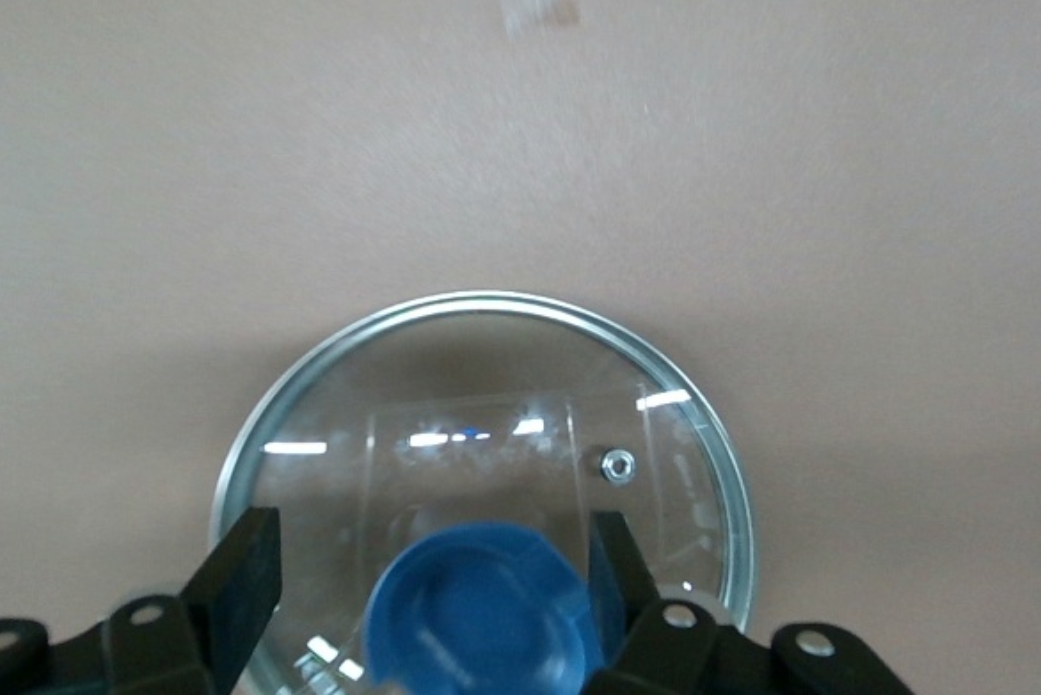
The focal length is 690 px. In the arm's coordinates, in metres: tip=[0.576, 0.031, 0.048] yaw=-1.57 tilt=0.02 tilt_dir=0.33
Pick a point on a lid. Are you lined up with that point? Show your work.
Lid: pixel (455, 409)
Where the gripper would land: (436, 527)
Error right in the image ≈ 0.003 m
Error up in the image ≈ 0.017 m
Image right, in the arm's axes = (cos(yaw), sin(yaw)) = (cos(-1.57), sin(-1.57)) = (0.001, -1.000)
Image up, in the arm's axes = (-sin(yaw), cos(yaw)) = (1.000, 0.001)
Move = error right × image right + error up × image up = 0.003 × (0.001, -1.000) + 0.017 × (1.000, 0.001) = (0.017, -0.003) m
Goal = tip + move = (0.576, 0.031) + (0.017, -0.003) = (0.593, 0.028) m
Length of the move = √(0.017² + (-0.003)²) = 0.017 m
Lined up (within 0.02 m)? 0.017 < 0.02, so yes
